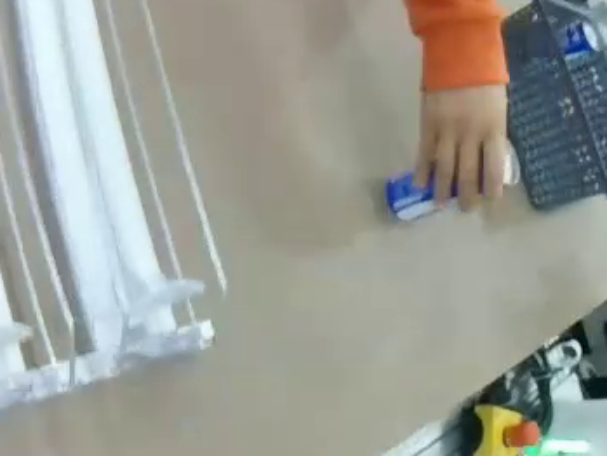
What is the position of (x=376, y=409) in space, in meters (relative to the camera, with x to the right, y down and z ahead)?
(0.067, 0.167, 0.558)

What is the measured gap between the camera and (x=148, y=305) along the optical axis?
380mm

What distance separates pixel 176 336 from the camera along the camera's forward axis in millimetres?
428

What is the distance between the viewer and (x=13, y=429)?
35.4 centimetres

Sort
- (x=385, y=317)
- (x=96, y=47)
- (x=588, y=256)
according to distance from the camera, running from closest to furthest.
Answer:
(x=96, y=47), (x=385, y=317), (x=588, y=256)

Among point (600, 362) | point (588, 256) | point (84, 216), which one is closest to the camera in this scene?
point (84, 216)

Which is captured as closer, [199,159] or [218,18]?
[199,159]

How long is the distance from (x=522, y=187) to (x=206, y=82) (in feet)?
1.69

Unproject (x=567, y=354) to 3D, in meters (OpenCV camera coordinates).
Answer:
(0.493, 0.226, 1.082)

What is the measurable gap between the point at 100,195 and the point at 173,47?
16.4cm

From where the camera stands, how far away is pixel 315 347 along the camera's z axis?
53.3cm

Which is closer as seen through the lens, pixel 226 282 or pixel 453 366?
pixel 226 282

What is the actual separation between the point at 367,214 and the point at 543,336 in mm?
347

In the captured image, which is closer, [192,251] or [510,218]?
[192,251]

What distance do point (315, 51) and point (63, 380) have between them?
1.399 feet

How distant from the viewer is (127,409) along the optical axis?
40.9cm

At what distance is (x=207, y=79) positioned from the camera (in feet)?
1.78

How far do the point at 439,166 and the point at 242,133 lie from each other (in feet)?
0.58

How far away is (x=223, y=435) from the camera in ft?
1.48

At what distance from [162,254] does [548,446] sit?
760 millimetres

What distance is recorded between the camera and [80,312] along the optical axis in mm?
406

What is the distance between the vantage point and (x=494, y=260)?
762 mm

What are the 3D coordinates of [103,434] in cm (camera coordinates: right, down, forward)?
(-13.6, 13.5, 39.1)
